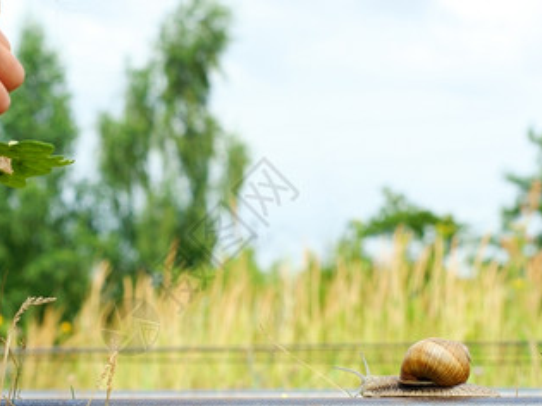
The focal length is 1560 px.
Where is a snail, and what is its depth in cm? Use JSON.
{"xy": [425, 374], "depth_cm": 90.0}
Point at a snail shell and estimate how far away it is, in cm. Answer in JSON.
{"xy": [436, 363], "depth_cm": 89.4}
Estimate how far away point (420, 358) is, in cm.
90.4
